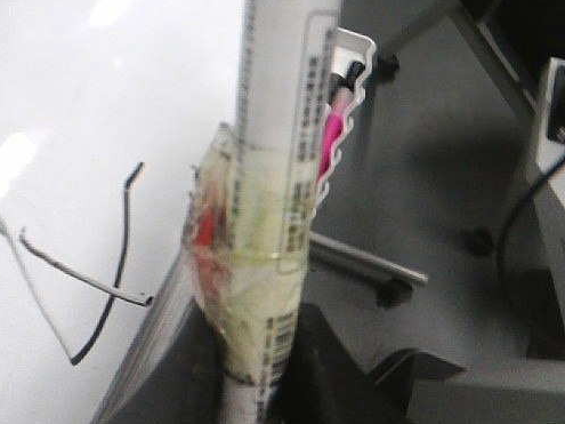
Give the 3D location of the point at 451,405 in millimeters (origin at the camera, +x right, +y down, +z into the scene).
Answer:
(233, 267, 813)

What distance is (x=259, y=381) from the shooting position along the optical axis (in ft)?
0.330

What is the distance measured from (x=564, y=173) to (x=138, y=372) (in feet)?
1.213

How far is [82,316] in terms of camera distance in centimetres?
26.4

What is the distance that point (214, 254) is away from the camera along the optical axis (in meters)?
0.096

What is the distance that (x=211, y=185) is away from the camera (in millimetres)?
101

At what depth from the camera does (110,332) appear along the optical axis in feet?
0.896

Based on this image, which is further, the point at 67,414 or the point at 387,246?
the point at 387,246

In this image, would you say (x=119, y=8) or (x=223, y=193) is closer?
(x=223, y=193)

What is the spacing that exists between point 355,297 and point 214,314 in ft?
3.852

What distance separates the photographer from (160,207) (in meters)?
0.297

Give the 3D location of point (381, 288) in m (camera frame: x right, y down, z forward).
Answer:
(0.217, 0.167, 1.257)

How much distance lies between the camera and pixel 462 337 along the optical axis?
4.016 ft

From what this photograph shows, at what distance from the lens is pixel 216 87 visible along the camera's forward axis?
330 millimetres

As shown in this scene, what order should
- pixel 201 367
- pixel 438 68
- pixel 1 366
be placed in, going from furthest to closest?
1. pixel 438 68
2. pixel 1 366
3. pixel 201 367

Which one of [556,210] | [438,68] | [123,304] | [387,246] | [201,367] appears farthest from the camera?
[438,68]

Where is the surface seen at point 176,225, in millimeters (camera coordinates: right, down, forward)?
(-58, 7, 303)

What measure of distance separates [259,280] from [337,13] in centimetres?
4.3

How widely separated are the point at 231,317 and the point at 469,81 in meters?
1.584

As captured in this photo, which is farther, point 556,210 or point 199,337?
point 556,210

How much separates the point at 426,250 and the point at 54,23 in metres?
1.156

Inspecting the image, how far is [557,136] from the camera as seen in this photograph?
0.480 metres

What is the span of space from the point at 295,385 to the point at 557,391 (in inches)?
24.05
